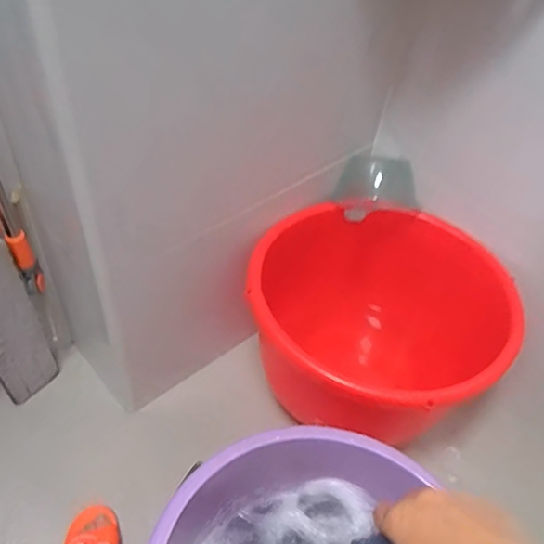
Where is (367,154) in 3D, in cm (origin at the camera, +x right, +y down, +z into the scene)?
(18.9, -23.3, 109.3)

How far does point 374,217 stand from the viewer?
1.023 m

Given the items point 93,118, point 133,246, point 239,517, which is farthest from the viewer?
point 133,246

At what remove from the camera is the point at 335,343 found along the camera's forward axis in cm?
112.4

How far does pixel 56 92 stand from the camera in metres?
0.552

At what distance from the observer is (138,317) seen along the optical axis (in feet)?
2.892

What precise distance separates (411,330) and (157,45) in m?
0.720

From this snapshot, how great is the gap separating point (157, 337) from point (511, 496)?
761 mm

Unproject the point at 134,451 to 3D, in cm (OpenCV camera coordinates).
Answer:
(-27.9, 36.4, 99.8)

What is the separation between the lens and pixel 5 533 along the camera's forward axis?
872 millimetres

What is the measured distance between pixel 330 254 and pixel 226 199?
280mm

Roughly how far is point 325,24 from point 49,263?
617 mm

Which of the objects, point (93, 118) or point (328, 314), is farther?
point (328, 314)

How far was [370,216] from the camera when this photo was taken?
1021 mm

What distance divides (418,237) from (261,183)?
0.326 m

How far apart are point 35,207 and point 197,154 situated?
0.309 meters

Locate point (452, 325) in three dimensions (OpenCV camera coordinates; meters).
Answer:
(0.347, 0.106, 1.028)

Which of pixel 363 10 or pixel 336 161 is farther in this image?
pixel 336 161

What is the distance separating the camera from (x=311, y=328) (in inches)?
44.11

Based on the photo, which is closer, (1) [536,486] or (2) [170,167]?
(2) [170,167]

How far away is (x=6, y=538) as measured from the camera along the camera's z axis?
0.866 meters

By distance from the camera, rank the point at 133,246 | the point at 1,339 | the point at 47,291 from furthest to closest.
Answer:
the point at 47,291, the point at 1,339, the point at 133,246

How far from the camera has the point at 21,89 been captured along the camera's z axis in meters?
0.701
